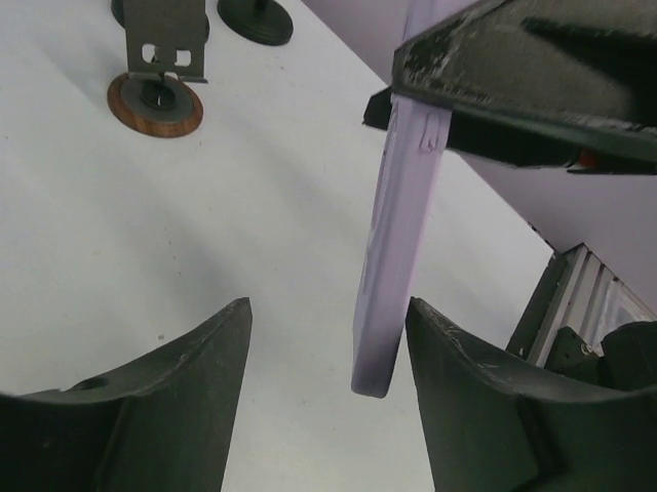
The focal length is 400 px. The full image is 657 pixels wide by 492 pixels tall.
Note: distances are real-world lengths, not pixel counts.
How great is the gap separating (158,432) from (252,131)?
17.01 inches

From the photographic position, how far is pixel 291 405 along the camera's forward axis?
329mm

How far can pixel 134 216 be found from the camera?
13.79 inches

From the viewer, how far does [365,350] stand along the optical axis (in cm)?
13.1

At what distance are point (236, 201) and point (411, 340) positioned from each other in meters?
0.304

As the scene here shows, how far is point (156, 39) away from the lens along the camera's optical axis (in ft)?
1.161

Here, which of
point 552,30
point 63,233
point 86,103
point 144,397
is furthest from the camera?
point 86,103

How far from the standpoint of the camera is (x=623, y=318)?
2.007 feet

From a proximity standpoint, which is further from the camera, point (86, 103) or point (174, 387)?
point (86, 103)

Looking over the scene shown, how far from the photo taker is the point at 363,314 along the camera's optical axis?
13.3cm

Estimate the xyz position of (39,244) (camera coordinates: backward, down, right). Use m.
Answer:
(-0.304, -0.004, -0.224)

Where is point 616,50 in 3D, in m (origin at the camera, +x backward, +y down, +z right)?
(-0.105, -0.052, 0.075)

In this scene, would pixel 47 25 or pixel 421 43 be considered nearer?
pixel 421 43

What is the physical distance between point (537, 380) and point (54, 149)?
411 mm

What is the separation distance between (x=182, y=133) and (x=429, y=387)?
38.9 cm

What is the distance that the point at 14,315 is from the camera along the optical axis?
0.902 ft

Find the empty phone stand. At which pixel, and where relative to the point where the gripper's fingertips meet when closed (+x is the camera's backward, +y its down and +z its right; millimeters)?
[159,62], offset (-216, -190, -157)

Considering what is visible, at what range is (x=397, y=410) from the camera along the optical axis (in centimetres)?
37.0
